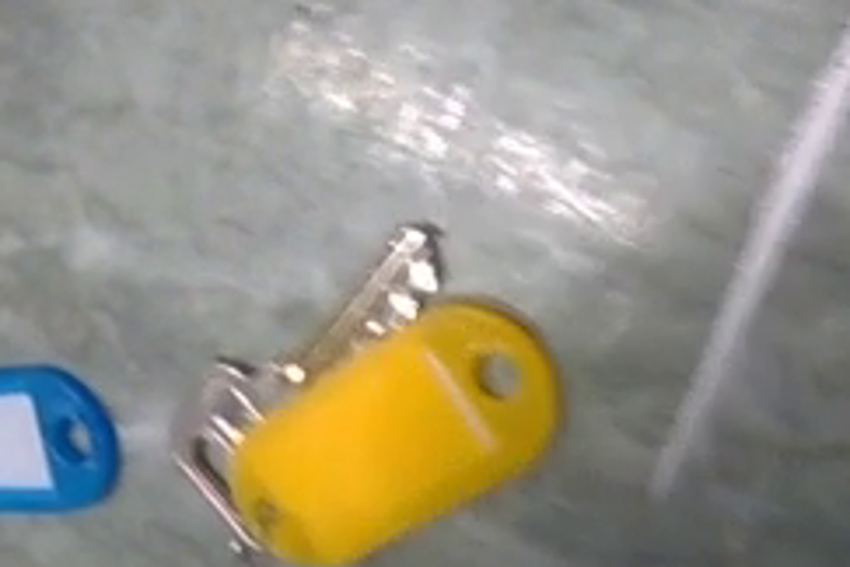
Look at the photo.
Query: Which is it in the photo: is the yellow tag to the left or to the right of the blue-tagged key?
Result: right
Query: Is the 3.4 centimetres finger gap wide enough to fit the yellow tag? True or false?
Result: true
